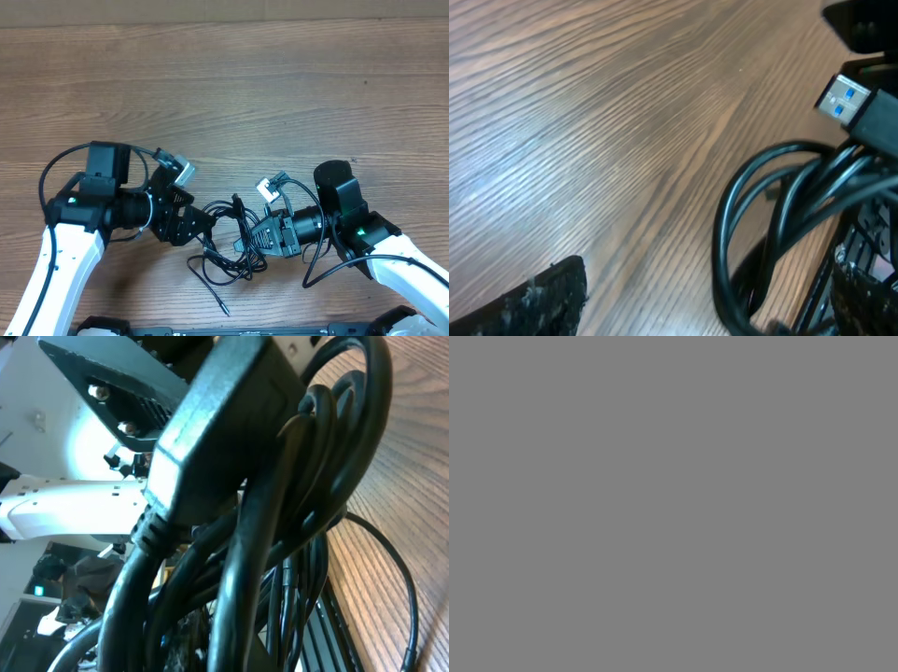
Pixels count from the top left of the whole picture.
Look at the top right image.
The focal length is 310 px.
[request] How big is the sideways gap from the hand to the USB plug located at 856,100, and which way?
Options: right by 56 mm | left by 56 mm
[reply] right by 56 mm
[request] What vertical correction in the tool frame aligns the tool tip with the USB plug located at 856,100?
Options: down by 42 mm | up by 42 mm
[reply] up by 42 mm
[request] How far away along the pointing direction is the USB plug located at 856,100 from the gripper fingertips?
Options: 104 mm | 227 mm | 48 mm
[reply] 48 mm
